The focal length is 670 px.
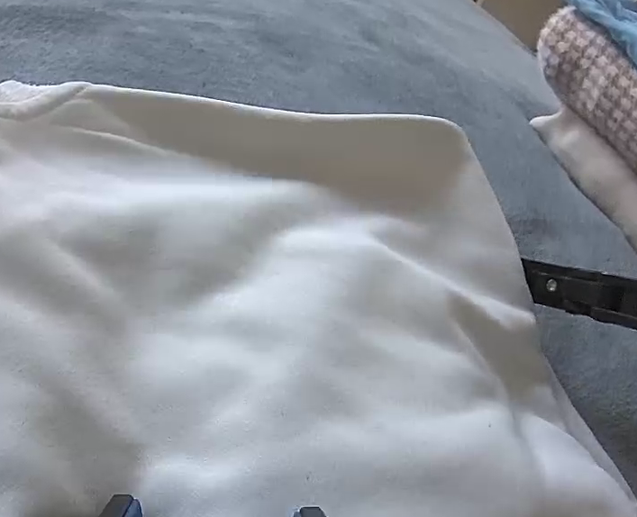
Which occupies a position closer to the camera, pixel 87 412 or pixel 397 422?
pixel 87 412

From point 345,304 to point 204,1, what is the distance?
0.969 ft

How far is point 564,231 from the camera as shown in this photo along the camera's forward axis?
43.2cm

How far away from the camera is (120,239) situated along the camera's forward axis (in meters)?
0.20

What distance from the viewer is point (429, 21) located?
0.66m

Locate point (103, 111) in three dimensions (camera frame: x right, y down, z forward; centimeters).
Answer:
(-7.9, -5.7, 24.0)

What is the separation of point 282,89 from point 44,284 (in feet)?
0.79

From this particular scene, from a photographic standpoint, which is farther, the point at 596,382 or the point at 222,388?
the point at 596,382

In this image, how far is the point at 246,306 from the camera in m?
0.21

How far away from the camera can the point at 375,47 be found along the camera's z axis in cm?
51.1

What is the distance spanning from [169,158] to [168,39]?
15.7 centimetres

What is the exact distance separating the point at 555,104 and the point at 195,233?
1.809 ft

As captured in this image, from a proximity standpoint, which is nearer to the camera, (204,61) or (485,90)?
(204,61)

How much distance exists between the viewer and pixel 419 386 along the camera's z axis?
0.694ft

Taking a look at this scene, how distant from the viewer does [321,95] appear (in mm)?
399

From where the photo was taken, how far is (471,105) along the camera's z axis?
517 mm

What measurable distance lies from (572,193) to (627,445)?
0.25 metres

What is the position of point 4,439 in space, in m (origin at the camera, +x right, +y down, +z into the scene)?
(-0.070, 0.040, 0.135)

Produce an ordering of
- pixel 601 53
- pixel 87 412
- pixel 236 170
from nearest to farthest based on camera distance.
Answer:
pixel 87 412
pixel 236 170
pixel 601 53

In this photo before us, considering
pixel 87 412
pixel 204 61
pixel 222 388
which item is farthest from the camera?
pixel 204 61

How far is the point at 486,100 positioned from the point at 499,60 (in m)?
0.17

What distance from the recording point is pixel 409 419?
19.8 centimetres

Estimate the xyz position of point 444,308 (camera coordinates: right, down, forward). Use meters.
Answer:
(0.047, 0.017, 0.246)
